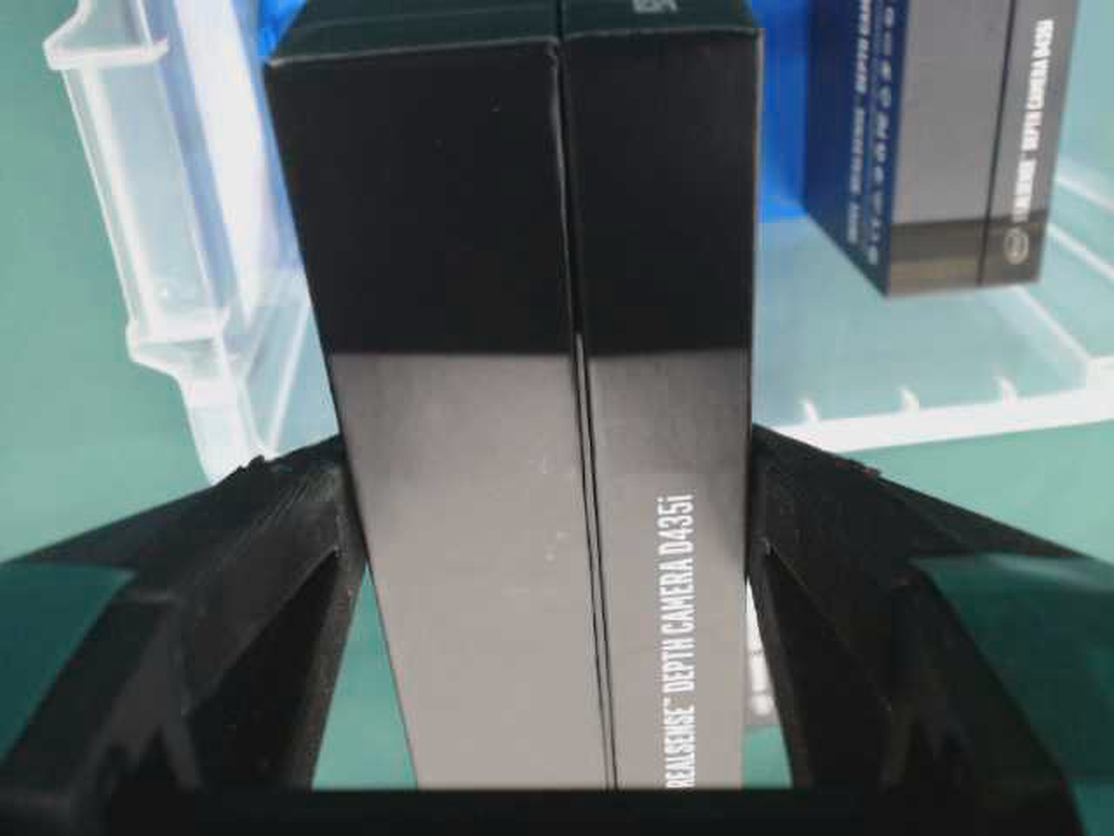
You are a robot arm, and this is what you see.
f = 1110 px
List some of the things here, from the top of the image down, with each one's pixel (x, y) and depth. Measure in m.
1. clear plastic bin: [171, 114]; 0.264 m
2. clear plastic bin: [841, 366]; 0.358 m

